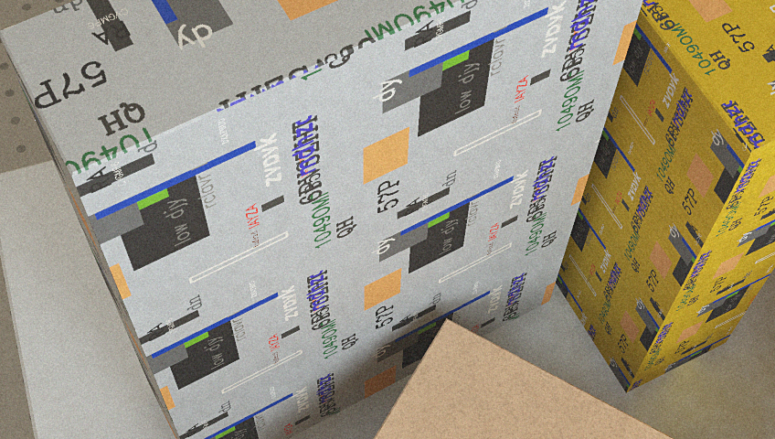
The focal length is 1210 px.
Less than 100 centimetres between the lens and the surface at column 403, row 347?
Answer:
yep
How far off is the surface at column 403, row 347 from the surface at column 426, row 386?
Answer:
about 6.0 centimetres
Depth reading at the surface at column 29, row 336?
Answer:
about 63.2 centimetres
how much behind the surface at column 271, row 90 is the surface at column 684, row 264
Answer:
about 14.7 centimetres
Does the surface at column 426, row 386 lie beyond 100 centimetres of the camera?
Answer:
nope
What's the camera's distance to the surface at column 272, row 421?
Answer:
about 57.4 centimetres
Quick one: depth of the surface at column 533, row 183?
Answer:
about 50.8 centimetres
